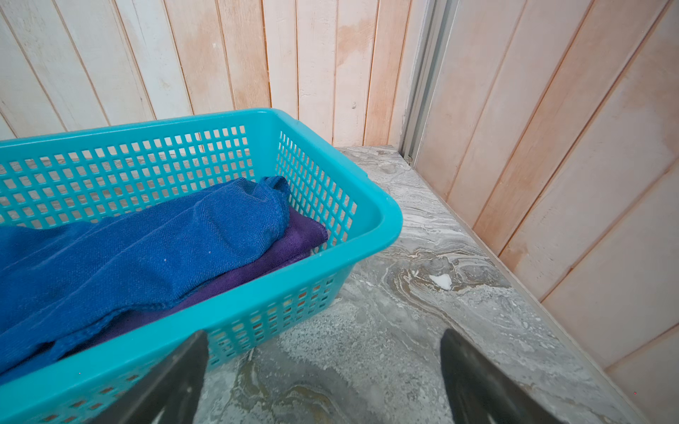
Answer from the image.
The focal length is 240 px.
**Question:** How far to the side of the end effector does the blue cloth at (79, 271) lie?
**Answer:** 0.202 meters left

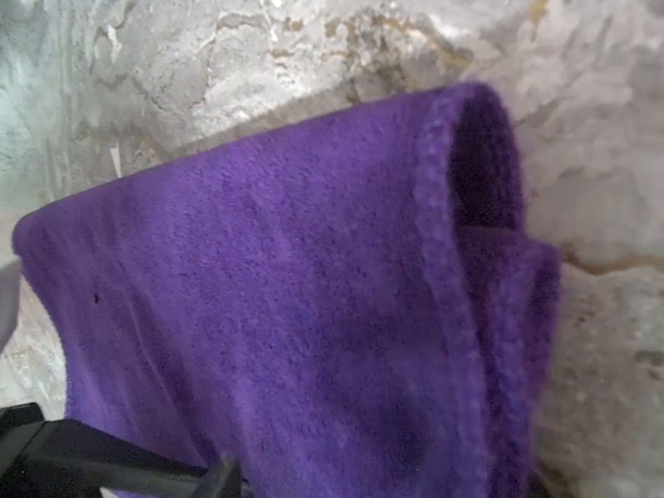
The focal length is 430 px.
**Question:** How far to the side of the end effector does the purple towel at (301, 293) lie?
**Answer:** 0.017 meters left

